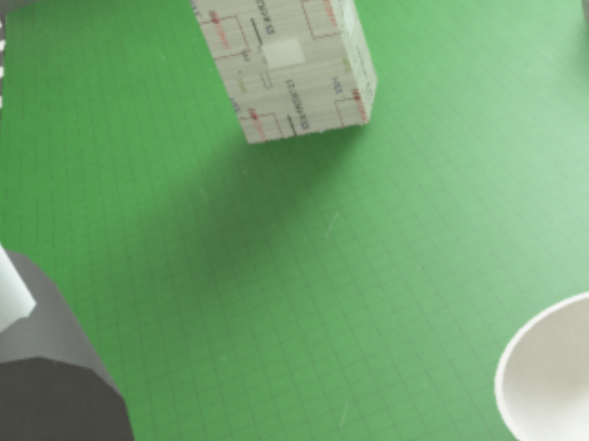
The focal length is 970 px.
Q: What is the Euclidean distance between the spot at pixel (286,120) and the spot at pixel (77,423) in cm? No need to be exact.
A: About 42 cm
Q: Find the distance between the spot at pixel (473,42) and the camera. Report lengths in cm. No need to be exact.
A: About 77 cm
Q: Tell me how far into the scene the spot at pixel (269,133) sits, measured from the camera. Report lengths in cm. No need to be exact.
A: About 74 cm
